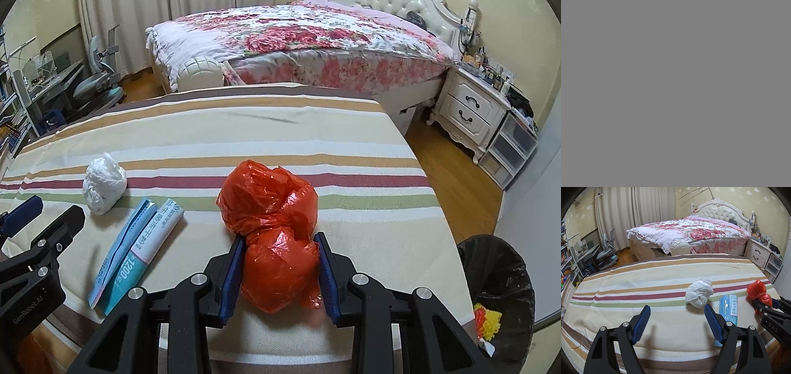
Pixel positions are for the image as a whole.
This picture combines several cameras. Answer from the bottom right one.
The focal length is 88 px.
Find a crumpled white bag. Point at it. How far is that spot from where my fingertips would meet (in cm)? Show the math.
Where the fingertips would meet: at (677, 306), depth ≈ 13.1 cm
Crumpled white bag: at (699, 294), depth ≈ 13.1 cm
Forward = object depth - fingertip depth = 13.1 - 13.1 = 0.0 cm
Right of the fingertips ≈ 3.4 cm
Down from the fingertips ≈ -1.9 cm
Straight-line distance = √(forward² + right² + down²) = √(0.0² + 3.4² + (-1.9)²) = 3.9 cm
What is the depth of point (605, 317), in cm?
12.7
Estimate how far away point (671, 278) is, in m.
0.20
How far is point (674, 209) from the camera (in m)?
2.20
